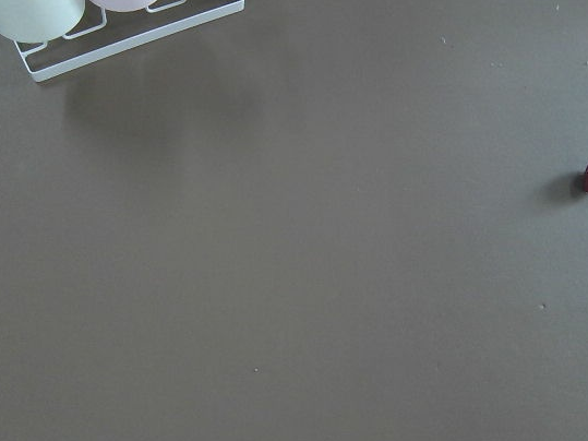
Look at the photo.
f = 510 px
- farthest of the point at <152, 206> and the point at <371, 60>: The point at <371, 60>.
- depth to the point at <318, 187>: 49.5 centimeters.
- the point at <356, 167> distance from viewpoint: 50.8 centimeters.
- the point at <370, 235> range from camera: 48.7 centimeters.
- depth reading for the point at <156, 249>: 45.5 centimeters.
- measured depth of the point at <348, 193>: 49.8 centimeters.
